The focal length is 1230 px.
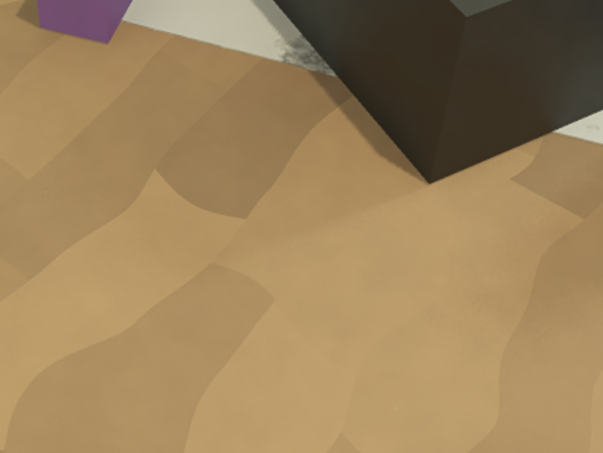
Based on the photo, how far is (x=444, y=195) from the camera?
665 millimetres

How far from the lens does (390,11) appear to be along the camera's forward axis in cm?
63.4

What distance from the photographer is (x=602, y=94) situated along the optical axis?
2.290 feet

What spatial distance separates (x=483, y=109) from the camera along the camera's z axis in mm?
642

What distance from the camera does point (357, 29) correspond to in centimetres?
67.3

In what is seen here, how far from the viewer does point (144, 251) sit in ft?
2.057

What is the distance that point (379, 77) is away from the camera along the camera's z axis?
2.202ft

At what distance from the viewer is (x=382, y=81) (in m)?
0.670
